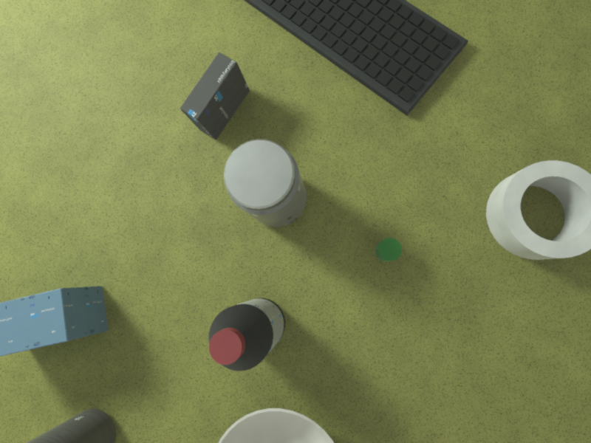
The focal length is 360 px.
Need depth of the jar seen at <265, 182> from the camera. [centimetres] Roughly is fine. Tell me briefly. About 37 cm from the camera.
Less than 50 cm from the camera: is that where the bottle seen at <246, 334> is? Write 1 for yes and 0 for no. 1
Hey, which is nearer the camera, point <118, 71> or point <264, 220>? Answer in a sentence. That's point <264, 220>.
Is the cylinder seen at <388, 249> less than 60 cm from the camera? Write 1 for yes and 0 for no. 1
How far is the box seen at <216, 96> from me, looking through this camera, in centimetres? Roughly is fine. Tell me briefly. 46 cm, roughly.
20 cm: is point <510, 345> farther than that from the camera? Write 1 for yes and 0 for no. 1
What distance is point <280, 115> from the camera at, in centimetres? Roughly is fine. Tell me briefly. Somewhere near 52 cm.
